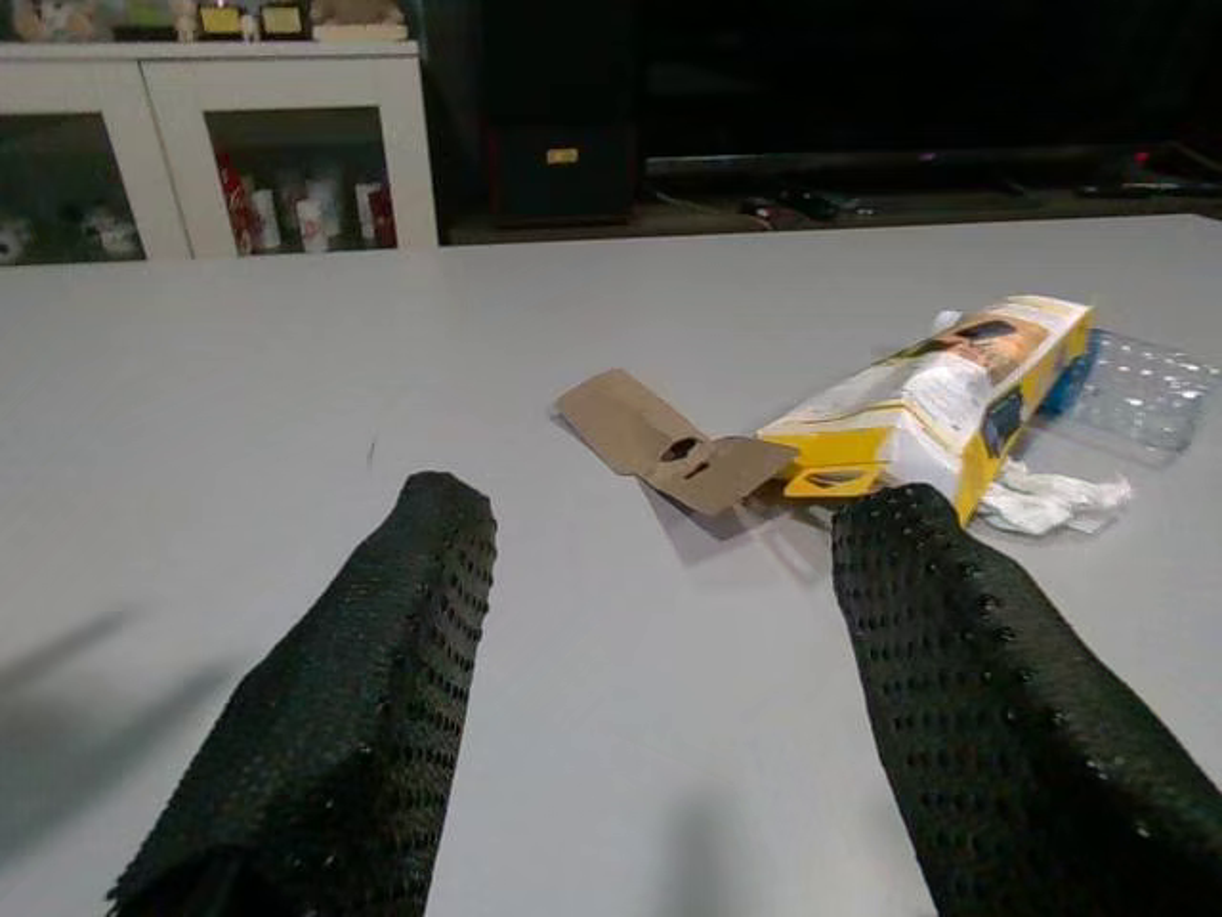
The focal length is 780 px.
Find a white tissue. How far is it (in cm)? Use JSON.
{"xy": [1024, 501], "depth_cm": 34.7}
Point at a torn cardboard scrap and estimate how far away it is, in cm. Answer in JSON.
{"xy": [638, 434], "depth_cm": 40.4}
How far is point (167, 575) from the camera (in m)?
0.316
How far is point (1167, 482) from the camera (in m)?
0.381
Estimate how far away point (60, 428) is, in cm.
43.4
